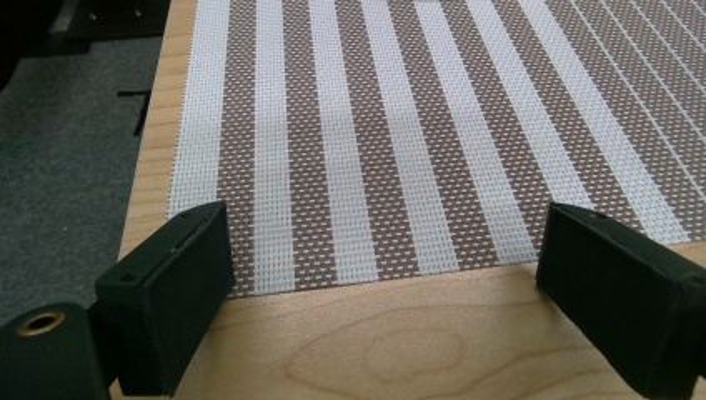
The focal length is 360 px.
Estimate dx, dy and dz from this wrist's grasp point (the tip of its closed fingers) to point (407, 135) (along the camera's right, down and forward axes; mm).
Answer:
(8, -29, 8)

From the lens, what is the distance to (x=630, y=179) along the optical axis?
4.43 inches

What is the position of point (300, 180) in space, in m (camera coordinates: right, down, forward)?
(-0.016, -0.006, 0.113)

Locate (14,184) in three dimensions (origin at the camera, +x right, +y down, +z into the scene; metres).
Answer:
(-0.817, -0.039, 0.865)

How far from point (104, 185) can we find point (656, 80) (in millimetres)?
1015

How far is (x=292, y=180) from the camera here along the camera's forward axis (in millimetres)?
113

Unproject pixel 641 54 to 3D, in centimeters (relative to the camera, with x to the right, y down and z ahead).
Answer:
(11.2, -5.7, 13.9)

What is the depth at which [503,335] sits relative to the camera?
0.091 m

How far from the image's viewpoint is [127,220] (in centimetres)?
10.8

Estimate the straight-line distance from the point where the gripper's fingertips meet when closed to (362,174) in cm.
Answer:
1.7

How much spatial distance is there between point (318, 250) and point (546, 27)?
0.131 m

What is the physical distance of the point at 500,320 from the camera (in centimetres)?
9.3

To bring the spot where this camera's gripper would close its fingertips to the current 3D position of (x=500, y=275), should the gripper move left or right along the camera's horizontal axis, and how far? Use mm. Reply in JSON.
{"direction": "right", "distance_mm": 31}

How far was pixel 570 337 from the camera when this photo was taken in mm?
91

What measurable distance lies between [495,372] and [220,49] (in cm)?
14.4

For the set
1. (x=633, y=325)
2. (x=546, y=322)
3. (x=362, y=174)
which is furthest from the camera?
(x=362, y=174)

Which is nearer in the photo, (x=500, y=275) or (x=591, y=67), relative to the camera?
(x=500, y=275)

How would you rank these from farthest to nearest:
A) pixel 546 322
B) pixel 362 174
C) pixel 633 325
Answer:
pixel 362 174 → pixel 546 322 → pixel 633 325

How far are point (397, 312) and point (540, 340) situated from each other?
0.120ft

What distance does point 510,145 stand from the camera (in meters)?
0.119

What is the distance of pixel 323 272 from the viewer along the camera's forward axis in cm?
9.9

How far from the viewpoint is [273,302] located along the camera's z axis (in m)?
0.096

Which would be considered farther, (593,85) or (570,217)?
(593,85)

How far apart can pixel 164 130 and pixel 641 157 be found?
0.159 metres

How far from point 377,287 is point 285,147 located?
0.055 m

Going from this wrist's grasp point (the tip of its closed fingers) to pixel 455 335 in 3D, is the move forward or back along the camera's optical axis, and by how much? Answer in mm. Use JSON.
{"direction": "back", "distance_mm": 22}

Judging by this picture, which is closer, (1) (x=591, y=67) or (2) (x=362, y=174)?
(2) (x=362, y=174)
